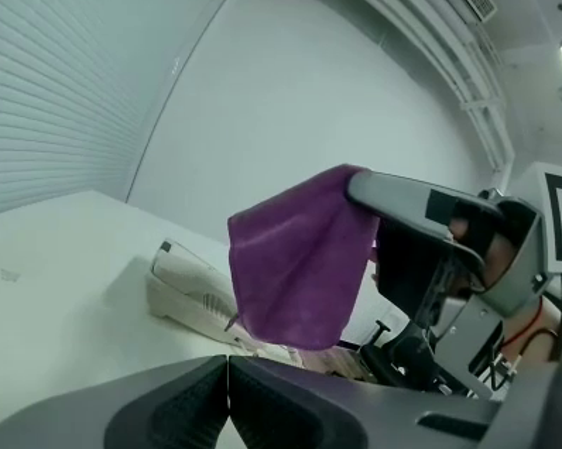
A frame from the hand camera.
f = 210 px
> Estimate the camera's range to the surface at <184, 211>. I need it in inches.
50.5 inches
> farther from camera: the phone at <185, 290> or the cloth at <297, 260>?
The phone
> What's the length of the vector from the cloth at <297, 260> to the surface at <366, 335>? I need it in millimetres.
2615 millimetres
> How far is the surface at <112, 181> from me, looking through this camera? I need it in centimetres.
77.5 centimetres
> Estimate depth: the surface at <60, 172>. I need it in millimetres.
385 millimetres
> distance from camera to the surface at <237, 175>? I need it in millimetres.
1383 millimetres
